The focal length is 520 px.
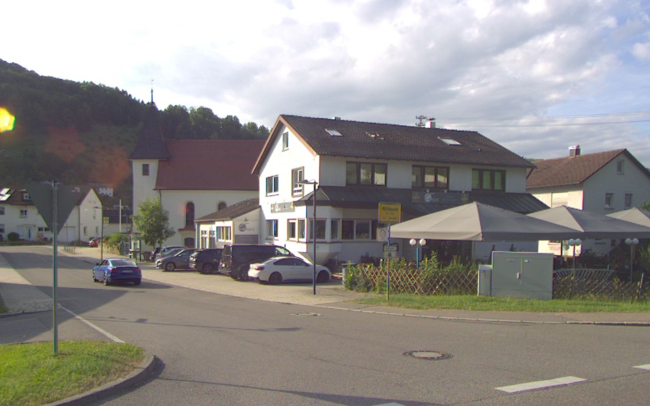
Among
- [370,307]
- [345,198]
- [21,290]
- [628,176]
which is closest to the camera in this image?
[370,307]

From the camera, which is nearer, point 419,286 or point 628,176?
point 419,286

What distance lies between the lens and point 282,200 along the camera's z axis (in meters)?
35.2

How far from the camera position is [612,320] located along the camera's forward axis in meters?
13.2

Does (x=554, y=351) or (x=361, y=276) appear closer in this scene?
(x=554, y=351)

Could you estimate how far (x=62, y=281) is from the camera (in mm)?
25464

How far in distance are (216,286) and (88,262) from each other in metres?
22.3

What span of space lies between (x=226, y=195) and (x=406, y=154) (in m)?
33.7

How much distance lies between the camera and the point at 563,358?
26.2 ft

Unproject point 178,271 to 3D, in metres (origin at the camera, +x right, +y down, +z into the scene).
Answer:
(-9.30, 4.15, 31.91)

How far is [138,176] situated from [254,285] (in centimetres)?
4572

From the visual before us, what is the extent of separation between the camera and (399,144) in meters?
35.1

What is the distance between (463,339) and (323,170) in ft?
72.1

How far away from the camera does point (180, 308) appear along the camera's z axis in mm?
14590

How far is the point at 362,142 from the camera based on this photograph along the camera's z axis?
110 feet

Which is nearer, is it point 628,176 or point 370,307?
point 370,307

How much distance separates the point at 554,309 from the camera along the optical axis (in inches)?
569

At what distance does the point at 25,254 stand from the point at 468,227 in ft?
148

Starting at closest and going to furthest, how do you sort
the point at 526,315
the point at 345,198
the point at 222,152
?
the point at 526,315 → the point at 345,198 → the point at 222,152

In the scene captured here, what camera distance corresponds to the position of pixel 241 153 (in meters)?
65.8

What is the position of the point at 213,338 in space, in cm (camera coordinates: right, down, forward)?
(-208, 242, 934)

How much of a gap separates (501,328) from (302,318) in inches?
175

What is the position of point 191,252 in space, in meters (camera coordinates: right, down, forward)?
(-8.85, 3.11, 33.62)
